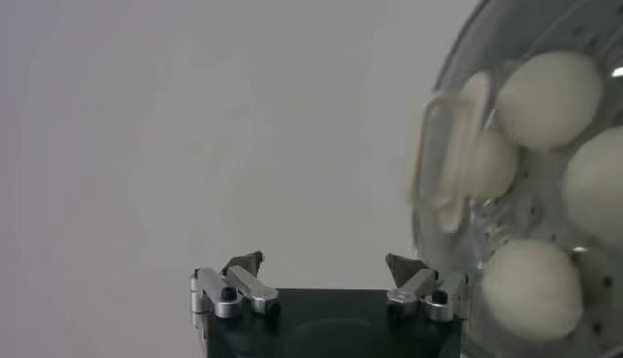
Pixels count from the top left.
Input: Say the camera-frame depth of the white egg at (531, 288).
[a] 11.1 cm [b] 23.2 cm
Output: b
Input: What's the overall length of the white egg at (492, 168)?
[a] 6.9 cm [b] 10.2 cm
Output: a
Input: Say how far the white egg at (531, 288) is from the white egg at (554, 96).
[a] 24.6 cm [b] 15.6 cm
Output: b
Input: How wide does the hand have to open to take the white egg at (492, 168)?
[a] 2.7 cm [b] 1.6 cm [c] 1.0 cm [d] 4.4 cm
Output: d
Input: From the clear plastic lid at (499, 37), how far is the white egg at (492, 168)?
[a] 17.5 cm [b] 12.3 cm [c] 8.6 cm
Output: b
